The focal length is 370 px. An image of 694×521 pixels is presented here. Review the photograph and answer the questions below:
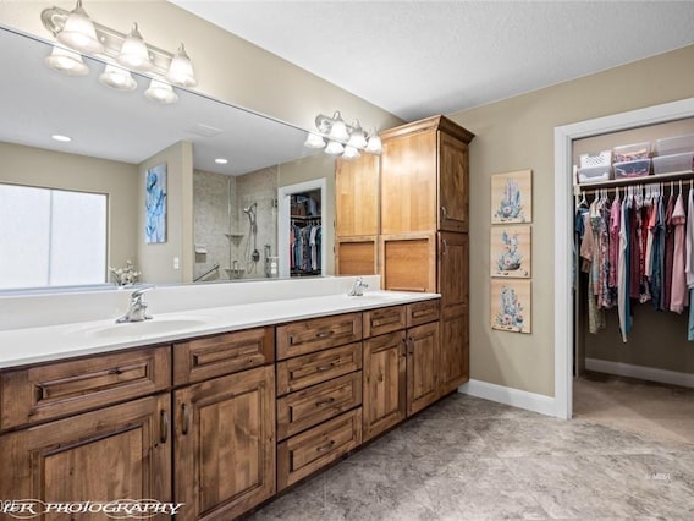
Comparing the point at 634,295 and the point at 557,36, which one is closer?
the point at 557,36

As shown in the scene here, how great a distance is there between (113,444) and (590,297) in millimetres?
3893

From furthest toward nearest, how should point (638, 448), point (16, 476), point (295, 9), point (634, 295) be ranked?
point (634, 295) > point (638, 448) > point (295, 9) > point (16, 476)

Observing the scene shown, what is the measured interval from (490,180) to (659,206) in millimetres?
1458

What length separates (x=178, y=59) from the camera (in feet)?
5.88

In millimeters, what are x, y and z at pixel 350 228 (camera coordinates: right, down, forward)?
(24, -264, 3040)

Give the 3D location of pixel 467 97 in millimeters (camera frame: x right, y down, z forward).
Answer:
(954, -1294, 2966)

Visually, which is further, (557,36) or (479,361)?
(479,361)

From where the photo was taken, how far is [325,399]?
1.86 meters

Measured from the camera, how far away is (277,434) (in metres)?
1.64

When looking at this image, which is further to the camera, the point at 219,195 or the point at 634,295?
the point at 634,295

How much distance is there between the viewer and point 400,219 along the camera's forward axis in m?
2.95

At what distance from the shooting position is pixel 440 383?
279 centimetres

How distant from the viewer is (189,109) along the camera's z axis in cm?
195

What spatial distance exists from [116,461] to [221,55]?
1.98m

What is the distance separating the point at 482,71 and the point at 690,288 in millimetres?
2417

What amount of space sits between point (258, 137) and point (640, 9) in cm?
217

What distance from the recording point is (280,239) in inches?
98.3

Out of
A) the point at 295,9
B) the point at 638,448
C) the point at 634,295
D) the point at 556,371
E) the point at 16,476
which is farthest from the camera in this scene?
the point at 634,295

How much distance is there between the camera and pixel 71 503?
43.2 inches

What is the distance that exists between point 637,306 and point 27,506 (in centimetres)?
455

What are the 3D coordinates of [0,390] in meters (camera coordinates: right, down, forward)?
(-0.92, 0.35, 0.98)

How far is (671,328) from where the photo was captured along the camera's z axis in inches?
138
